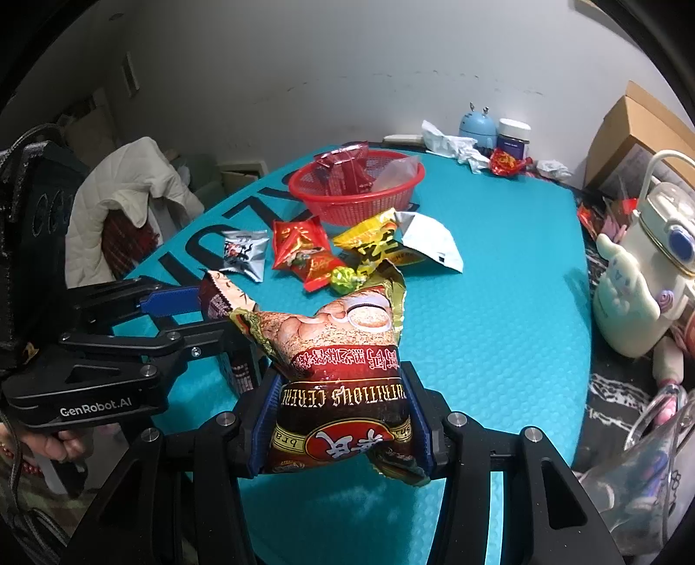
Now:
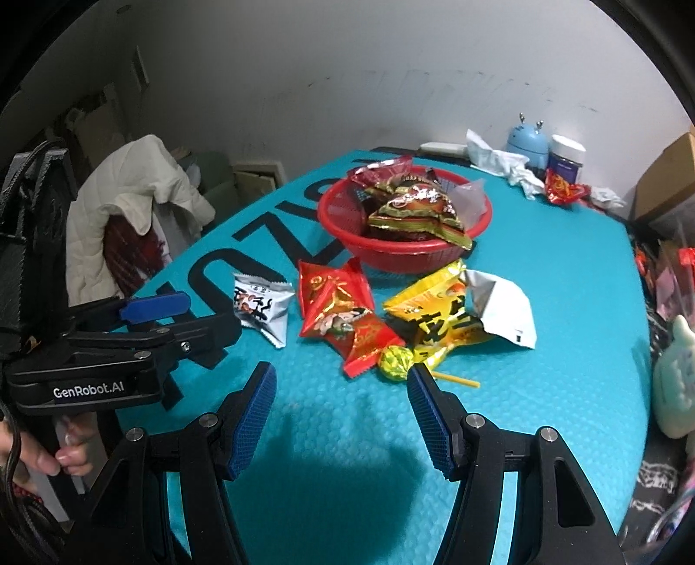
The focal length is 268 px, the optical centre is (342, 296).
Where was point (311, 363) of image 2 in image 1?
[281, 289]
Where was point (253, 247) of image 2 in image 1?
[239, 221]
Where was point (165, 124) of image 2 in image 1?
[155, 128]
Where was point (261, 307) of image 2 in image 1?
[244, 250]
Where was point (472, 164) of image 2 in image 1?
[428, 150]
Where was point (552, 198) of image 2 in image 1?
[497, 171]
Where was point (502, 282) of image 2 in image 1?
[424, 217]
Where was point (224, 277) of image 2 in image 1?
[216, 243]
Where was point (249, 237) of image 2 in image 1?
[236, 215]
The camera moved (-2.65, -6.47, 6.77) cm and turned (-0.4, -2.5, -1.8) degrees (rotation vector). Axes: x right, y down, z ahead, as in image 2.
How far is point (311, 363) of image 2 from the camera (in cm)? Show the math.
Same point in image 1: (281, 289)
Lens distortion: small
With the camera's turn undone = (281, 289) rotated by (0.4, 2.5, 1.8) degrees = (293, 285)
Parallax in y = 285 - 363 = -78 px
Pixels from centre = 285 - 296 = -11 px
Depth = (focal length * move down - pixels from centre * move ahead) / parallax = (268 * (-6.47) - (-11) * 6.77) / (-78) = (-1733.96 - (-74.47)) / (-78) = -1659.49 / (-78) = 21.3 cm
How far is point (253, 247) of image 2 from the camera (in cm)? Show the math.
Same point in image 1: (239, 221)
Lens distortion: too large to triangulate
Estimated depth ~ 34.0 cm
